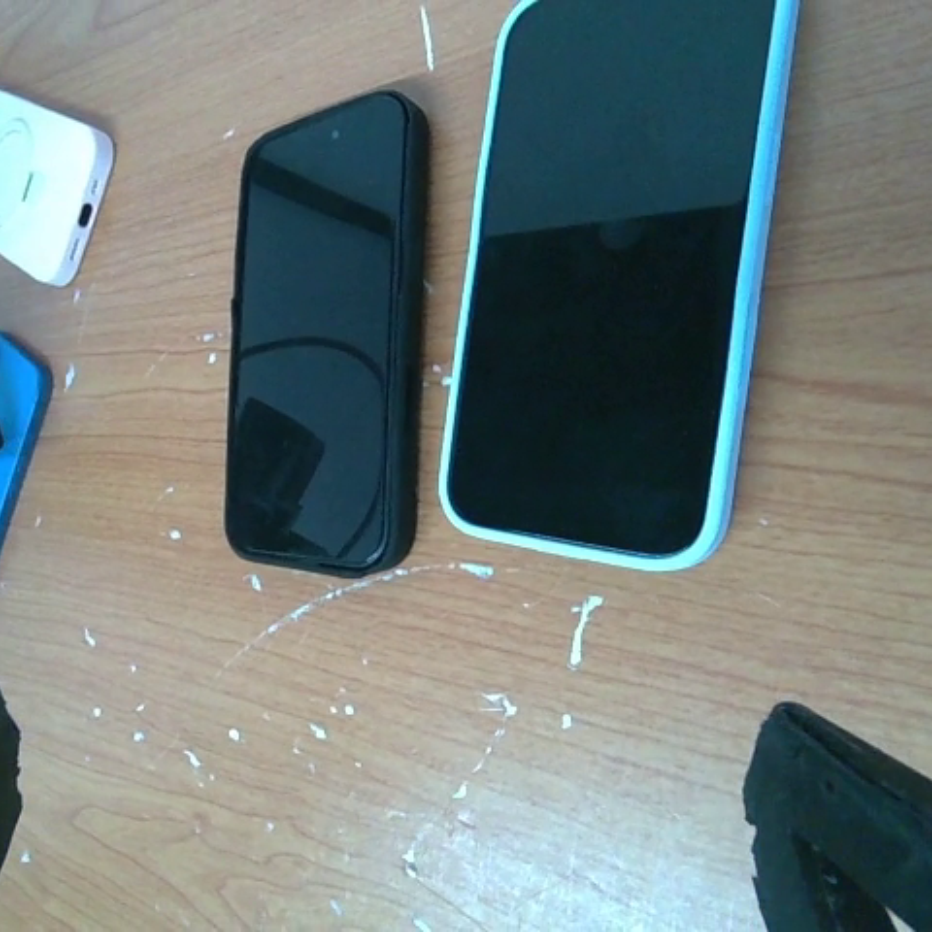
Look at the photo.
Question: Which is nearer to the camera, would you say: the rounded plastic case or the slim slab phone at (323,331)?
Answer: The slim slab phone.

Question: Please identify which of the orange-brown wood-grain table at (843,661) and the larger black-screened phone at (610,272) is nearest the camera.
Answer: The orange-brown wood-grain table.

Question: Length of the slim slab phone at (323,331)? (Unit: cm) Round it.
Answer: 15 centimeters.

